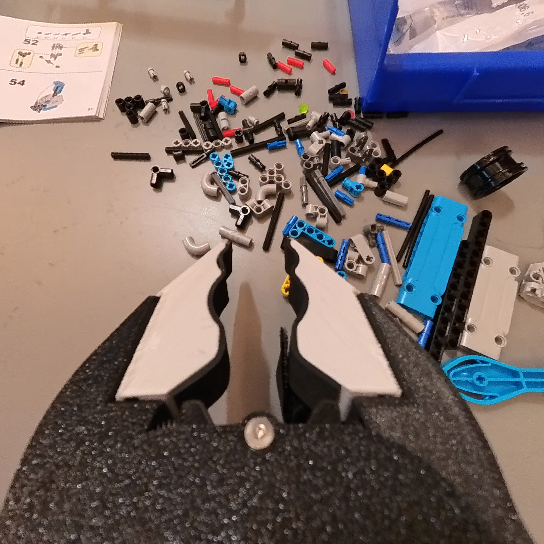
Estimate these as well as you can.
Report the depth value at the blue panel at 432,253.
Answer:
177 mm.
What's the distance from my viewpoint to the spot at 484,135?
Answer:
216 mm.
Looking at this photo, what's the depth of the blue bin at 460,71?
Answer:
172 mm.
